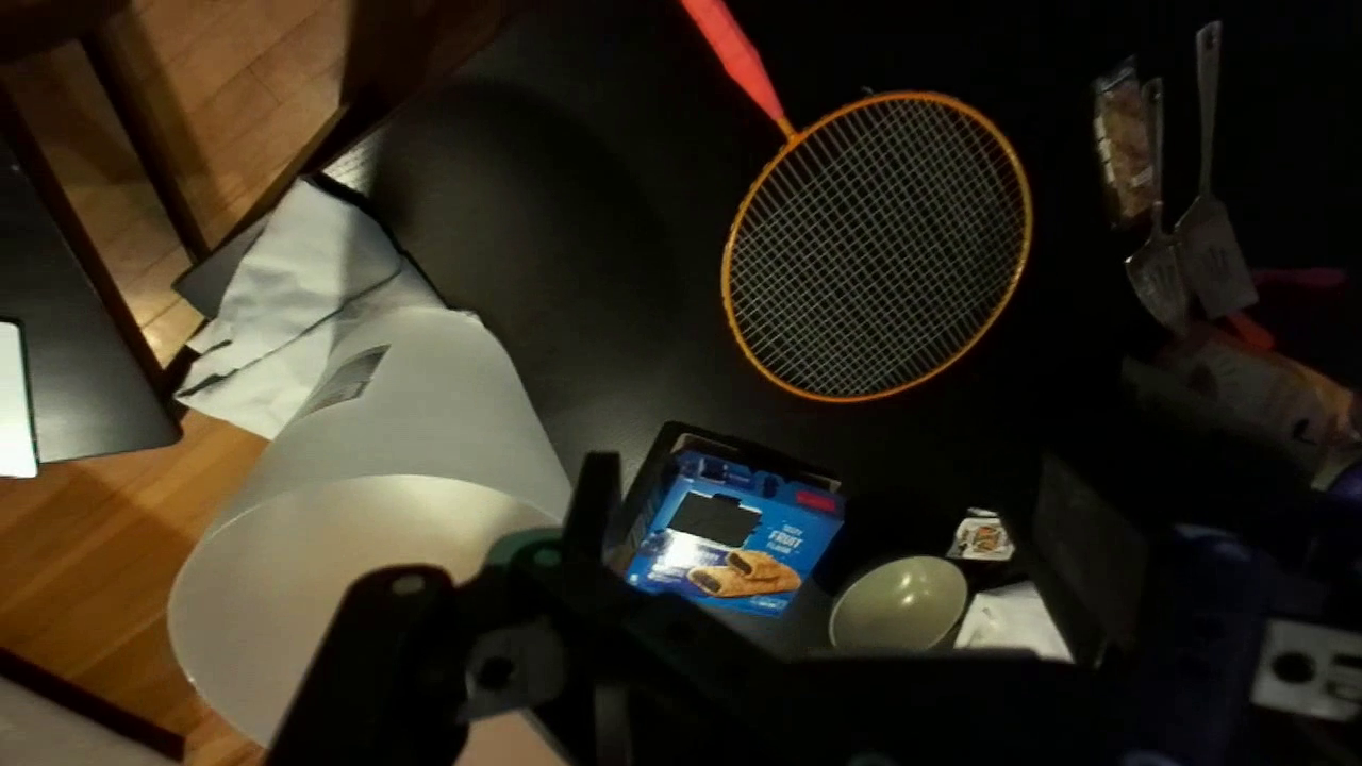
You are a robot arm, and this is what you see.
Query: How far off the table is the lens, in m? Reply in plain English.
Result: It's 0.629 m up.
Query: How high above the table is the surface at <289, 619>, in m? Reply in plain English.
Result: It's 0.328 m up.
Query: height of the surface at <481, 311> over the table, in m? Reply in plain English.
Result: It's 0.000 m up.
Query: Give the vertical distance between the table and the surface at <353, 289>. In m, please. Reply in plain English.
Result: It's 0.019 m up.
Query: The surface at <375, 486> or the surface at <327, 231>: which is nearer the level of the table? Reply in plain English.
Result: It's the surface at <327, 231>.
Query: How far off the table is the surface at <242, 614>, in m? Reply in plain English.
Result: Its height is 0.336 m.
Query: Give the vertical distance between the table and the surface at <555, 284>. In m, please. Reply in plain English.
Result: It's 0.000 m up.
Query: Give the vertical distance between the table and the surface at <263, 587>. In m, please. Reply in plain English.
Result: Its height is 0.336 m.
